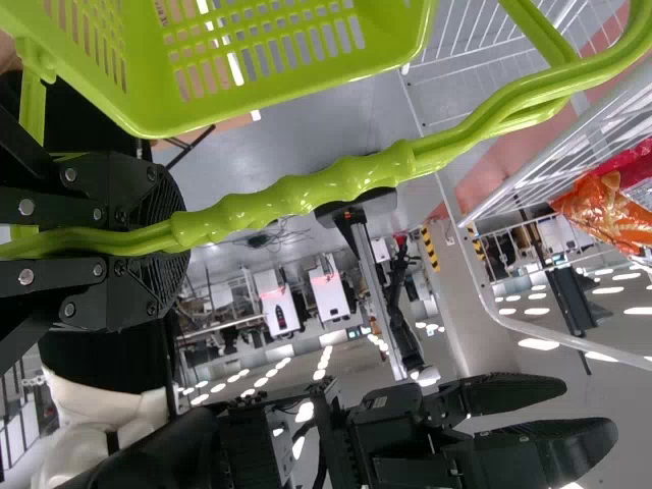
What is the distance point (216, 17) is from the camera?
305 mm

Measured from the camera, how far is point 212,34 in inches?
12.10

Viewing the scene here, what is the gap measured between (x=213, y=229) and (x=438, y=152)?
88mm

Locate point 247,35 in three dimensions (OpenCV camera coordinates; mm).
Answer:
(-60, -158, 306)

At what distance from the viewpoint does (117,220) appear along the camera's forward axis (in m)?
0.161

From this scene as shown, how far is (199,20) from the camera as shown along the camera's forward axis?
30.6 centimetres

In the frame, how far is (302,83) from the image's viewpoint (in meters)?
0.299

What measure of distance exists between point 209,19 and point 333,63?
103 mm

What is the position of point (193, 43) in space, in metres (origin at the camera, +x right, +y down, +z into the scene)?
(-0.101, -0.152, 0.305)

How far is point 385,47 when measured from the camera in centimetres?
29.8

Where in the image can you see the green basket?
(294, 98)

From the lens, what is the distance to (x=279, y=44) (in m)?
0.305

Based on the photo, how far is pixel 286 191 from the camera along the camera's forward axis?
148mm
